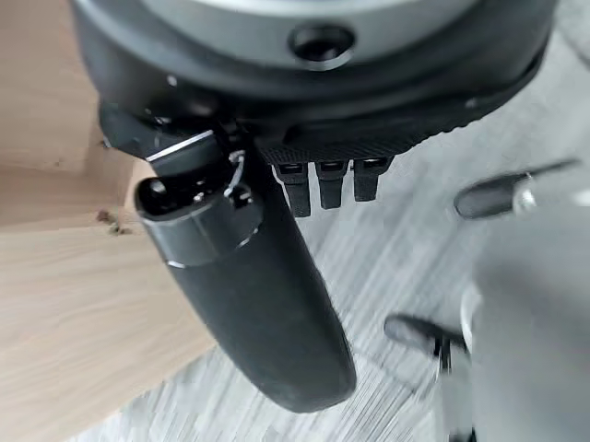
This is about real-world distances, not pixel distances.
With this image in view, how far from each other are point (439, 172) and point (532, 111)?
166mm

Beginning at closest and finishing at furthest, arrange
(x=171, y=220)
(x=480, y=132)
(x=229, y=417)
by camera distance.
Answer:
(x=171, y=220), (x=480, y=132), (x=229, y=417)

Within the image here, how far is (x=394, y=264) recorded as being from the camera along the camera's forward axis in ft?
1.96

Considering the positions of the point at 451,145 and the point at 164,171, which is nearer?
the point at 164,171

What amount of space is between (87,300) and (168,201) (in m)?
0.62

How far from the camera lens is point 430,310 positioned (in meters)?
0.57

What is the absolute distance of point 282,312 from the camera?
63 mm

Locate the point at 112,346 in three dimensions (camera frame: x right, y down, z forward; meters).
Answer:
(-0.330, 0.213, 0.515)

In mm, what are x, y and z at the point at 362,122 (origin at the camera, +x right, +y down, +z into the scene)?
(15, -23, 58)

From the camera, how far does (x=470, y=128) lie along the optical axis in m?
0.51

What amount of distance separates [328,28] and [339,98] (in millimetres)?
12

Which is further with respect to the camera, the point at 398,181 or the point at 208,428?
the point at 208,428

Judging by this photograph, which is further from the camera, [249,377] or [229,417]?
[229,417]

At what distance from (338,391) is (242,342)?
3.0 centimetres

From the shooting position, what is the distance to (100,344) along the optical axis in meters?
0.51

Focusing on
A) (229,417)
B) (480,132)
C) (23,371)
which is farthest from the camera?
(229,417)

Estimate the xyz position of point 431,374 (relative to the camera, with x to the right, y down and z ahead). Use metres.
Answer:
(0.289, 0.297, 0.578)

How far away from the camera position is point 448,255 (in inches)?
21.58

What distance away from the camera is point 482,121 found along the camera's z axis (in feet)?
1.64

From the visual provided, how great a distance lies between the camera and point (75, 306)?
0.52 meters

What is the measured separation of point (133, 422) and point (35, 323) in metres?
0.78

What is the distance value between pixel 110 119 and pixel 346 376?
83 millimetres

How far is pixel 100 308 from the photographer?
1.795ft
